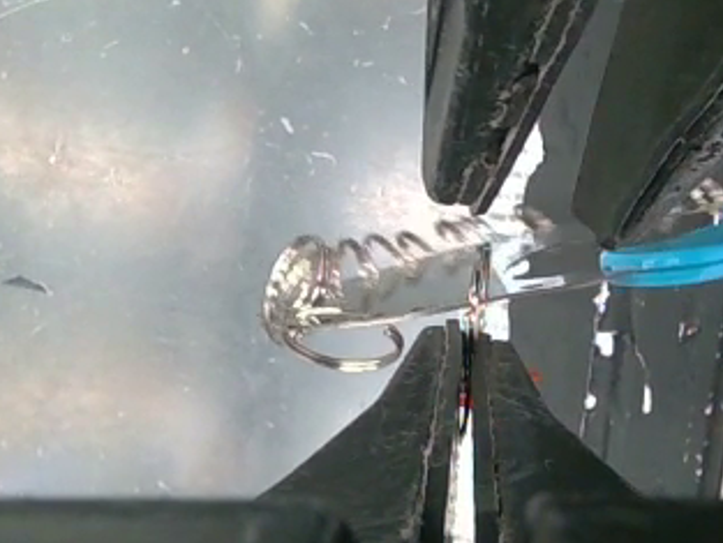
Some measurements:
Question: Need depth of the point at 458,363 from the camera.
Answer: 12.6 cm

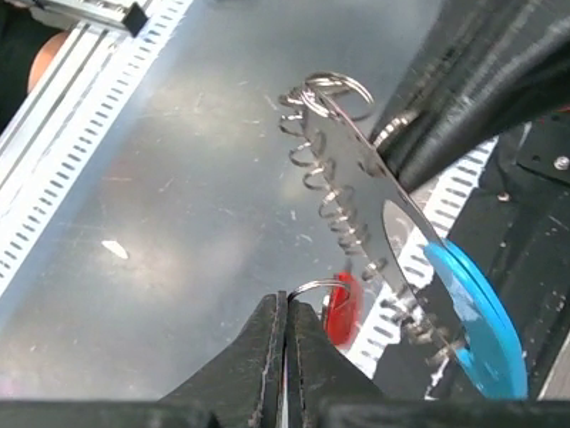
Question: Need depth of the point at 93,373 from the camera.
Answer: 49.5 cm

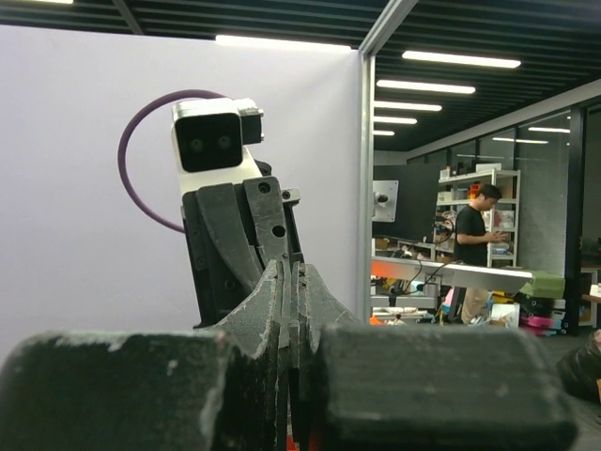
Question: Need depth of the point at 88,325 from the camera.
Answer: 79.1 cm

